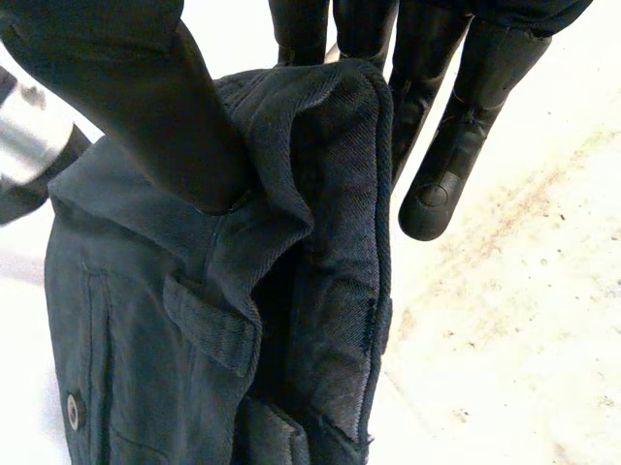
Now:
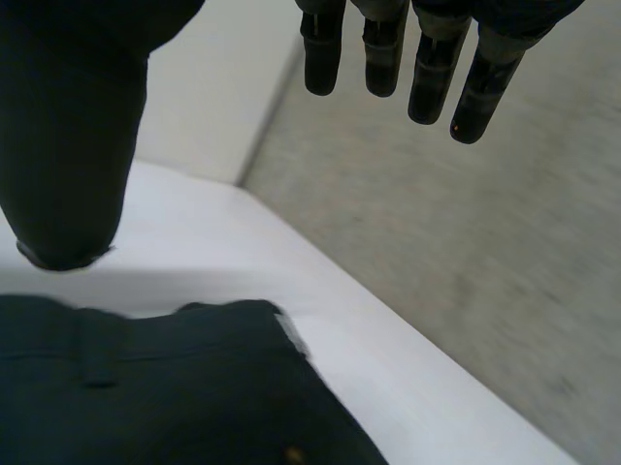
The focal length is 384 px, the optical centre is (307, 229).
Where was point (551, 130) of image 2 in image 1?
[507, 213]
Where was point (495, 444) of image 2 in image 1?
[400, 450]
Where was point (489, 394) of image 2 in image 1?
[406, 409]
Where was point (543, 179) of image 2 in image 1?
[491, 251]
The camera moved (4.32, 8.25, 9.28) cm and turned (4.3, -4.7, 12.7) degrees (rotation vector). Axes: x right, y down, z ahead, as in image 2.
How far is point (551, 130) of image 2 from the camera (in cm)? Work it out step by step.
Same point in image 1: (507, 213)
Lens distortion: small
With the camera's turn undone = (507, 213) rotated by (-4.3, 4.7, -12.7) degrees = (542, 193)
Parallax in y = 193 - 130 = 63 px
Pixels from centre = 193 - 229 = -36 px
Depth = (focal length × move down - pixels from centre × move ahead) / parallax = (384 × 8.25 - (-36) × 9.28) / 63 = (3168 - (-334.08)) / 63 = 3502.08 / 63 = 55.6 cm
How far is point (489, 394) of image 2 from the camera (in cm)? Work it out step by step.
Same point in image 1: (406, 409)
Lens distortion: small
With the camera's turn undone = (406, 409) rotated by (-4.3, 4.7, -12.7) degrees = (488, 419)
Parallax in y = 419 - 394 = 25 px
Pixels from centre = 419 - 229 = 190 px
Depth = (focal length × move down - pixels from centre × move ahead) / parallax = (384 × 8.25 - 190 × 9.28) / 25 = (3168 - 1763.2) / 25 = 1404.8 / 25 = 56.2 cm
